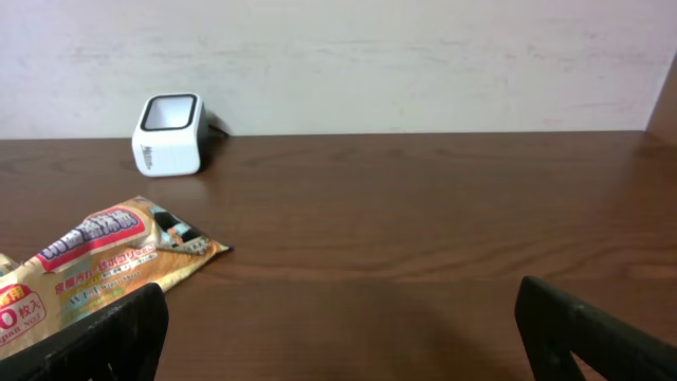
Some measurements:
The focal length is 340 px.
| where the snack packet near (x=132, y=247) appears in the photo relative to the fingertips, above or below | above |
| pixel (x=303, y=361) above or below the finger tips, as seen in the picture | below |
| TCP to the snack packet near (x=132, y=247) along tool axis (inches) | 6.9 |
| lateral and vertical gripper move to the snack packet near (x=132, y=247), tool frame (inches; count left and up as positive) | +7.0, -3.8 |
